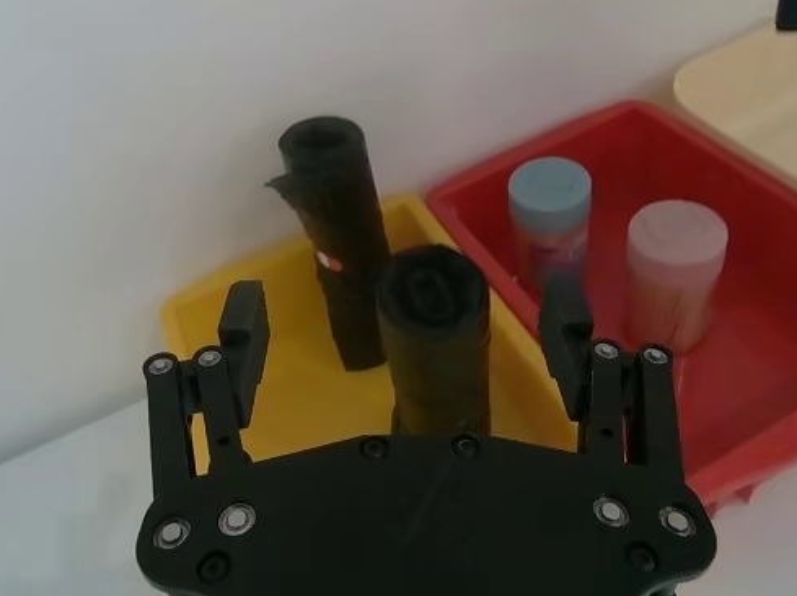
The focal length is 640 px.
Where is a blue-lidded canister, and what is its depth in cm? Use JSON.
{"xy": [550, 188], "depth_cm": 38.8}
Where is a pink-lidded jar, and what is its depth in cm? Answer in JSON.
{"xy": [675, 236], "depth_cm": 34.1}
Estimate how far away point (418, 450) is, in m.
0.115
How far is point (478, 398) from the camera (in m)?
0.272
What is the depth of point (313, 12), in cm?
34.1
